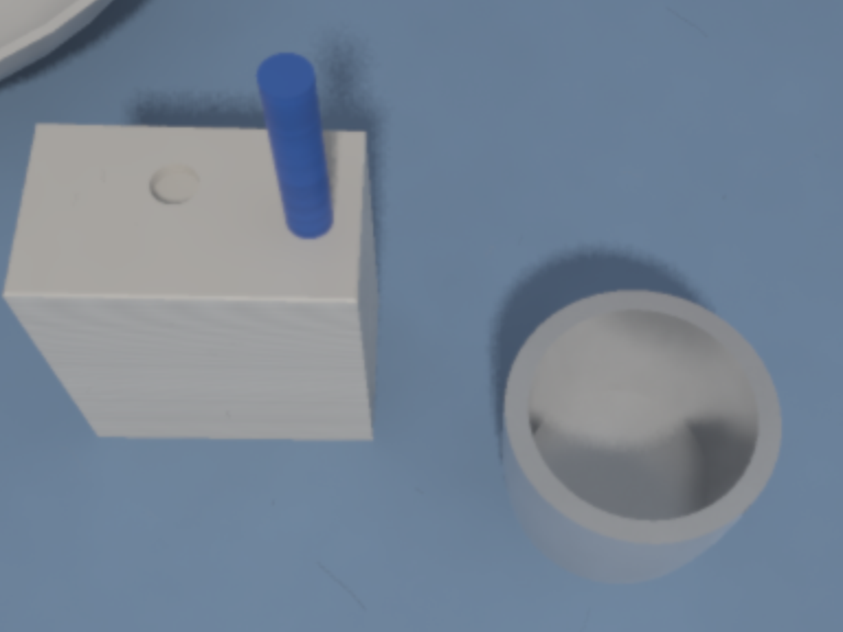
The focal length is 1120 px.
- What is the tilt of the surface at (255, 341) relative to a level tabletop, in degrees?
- ~90 degrees
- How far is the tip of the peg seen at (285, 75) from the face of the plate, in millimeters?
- ~40 mm
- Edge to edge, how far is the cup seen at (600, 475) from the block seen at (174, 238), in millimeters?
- ~30 mm
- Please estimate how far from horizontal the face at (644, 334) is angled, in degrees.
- ~88 degrees
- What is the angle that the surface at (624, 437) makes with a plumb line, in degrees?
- ~90 degrees
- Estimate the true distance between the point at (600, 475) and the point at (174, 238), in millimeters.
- ~110 mm
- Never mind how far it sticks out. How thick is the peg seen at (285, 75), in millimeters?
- ~9 mm
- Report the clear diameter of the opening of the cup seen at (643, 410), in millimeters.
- ~47 mm
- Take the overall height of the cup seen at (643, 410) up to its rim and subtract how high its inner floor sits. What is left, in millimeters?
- ~35 mm
